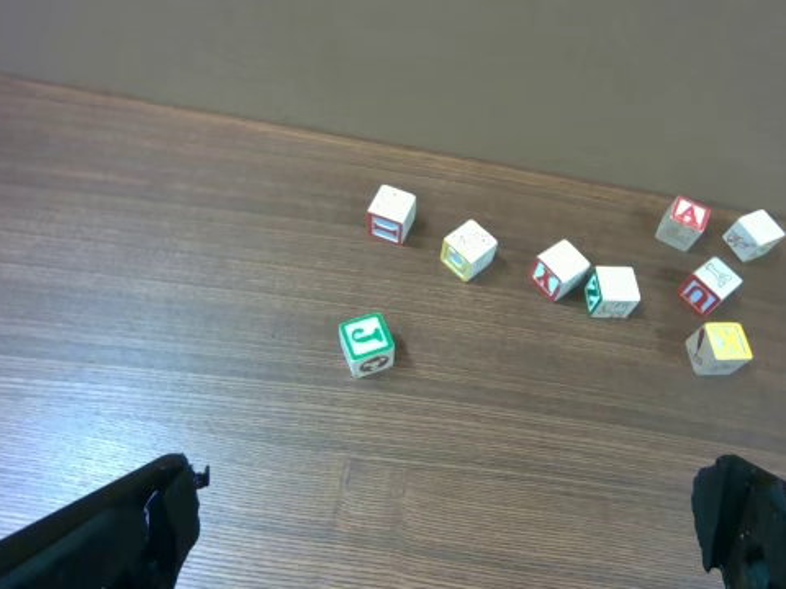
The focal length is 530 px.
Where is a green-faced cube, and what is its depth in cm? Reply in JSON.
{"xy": [365, 341], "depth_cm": 35.2}
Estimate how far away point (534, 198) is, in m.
0.476
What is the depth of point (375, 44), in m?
0.408
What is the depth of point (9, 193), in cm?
41.3
